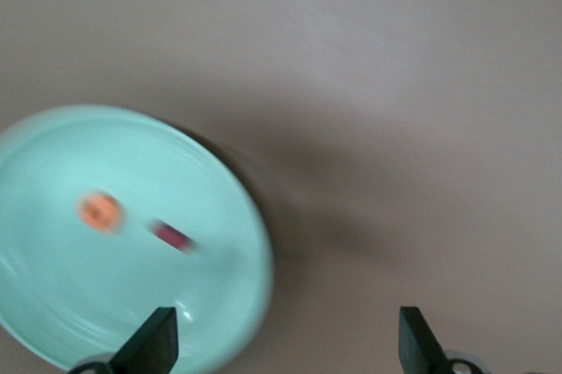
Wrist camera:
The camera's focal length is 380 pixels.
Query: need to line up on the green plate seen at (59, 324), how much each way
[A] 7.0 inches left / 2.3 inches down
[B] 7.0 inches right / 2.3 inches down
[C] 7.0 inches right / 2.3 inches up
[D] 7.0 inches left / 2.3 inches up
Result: [A] 7.0 inches left / 2.3 inches down
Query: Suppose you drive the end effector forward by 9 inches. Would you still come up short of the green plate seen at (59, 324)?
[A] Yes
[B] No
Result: [B] No
